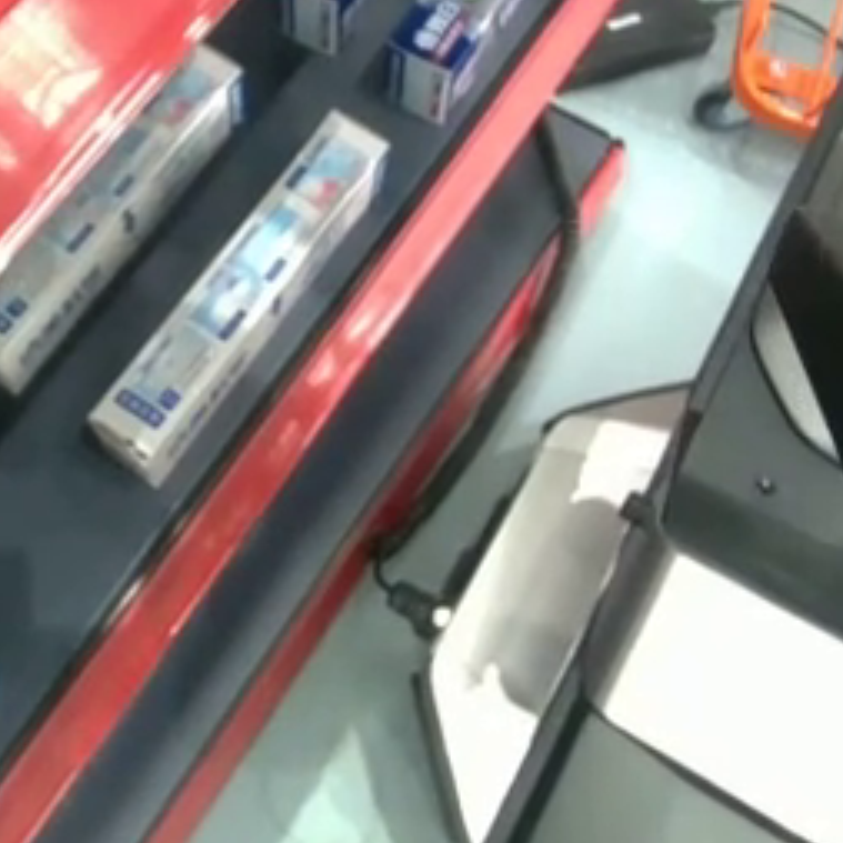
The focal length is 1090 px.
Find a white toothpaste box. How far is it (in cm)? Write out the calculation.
Location: (164, 394)
Edges: (208, 267), (277, 319)
Span in the image = √((277 - 208)² + (319 - 267)²) = 86 px
True span ≈ 4.8 cm
Depth = focal length × true span / span in the image = 1090 × 4.8 / 86 = 60.8 cm
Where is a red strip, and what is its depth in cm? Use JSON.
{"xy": [178, 588], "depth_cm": 60.3}
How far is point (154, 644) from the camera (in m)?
0.600
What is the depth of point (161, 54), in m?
0.236
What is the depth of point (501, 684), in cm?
82.4
